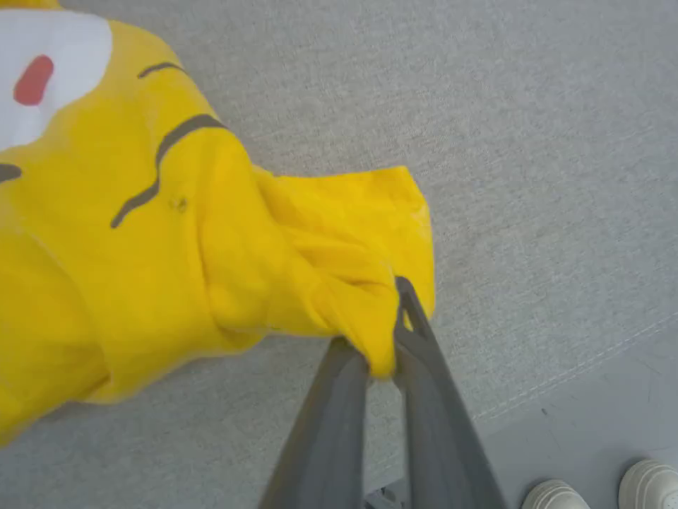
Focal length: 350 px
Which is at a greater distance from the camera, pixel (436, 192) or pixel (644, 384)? pixel (644, 384)
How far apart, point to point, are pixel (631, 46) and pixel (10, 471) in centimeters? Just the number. 39.1
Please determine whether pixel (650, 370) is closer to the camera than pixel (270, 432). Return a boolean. false
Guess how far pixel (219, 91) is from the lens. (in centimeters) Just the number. 17.2
